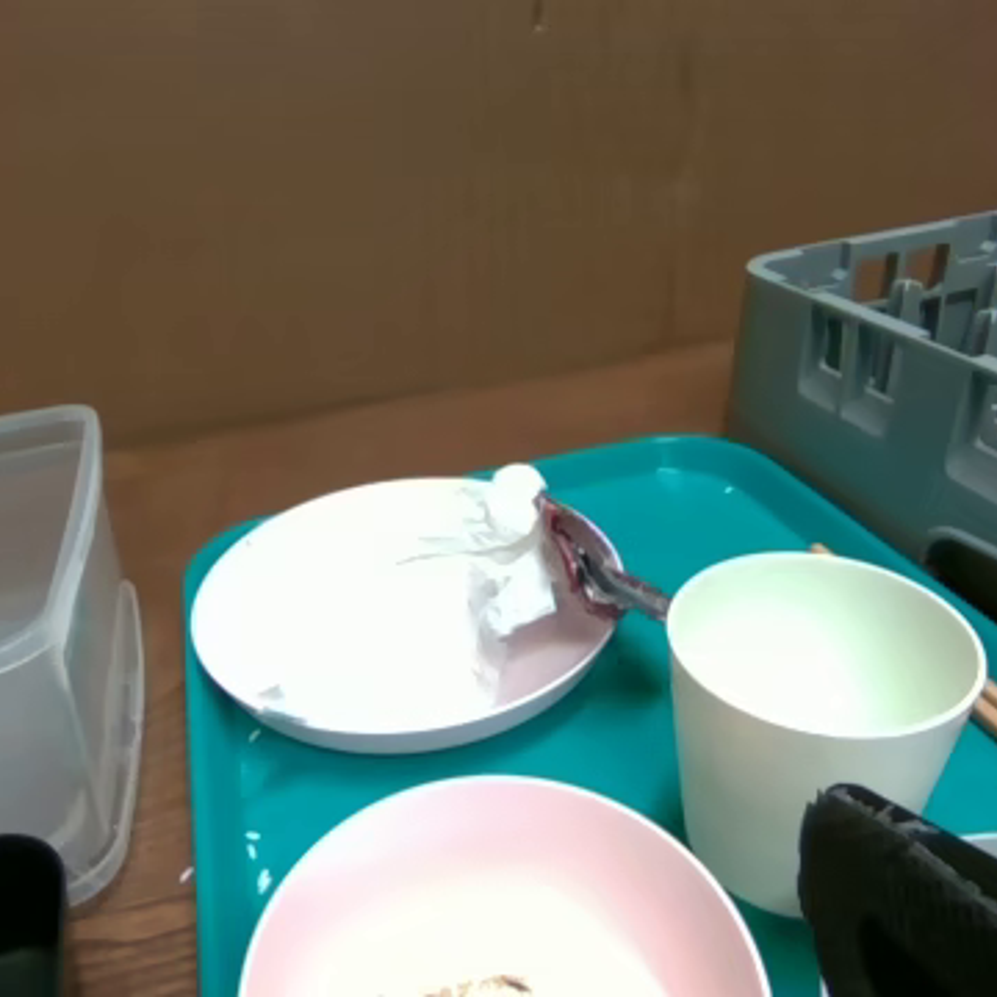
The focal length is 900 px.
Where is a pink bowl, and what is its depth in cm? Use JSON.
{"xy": [499, 901], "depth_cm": 25.8}
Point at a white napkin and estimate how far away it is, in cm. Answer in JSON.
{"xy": [513, 555], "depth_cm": 34.2}
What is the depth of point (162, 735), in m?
0.365
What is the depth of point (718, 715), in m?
0.227
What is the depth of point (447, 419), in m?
0.600
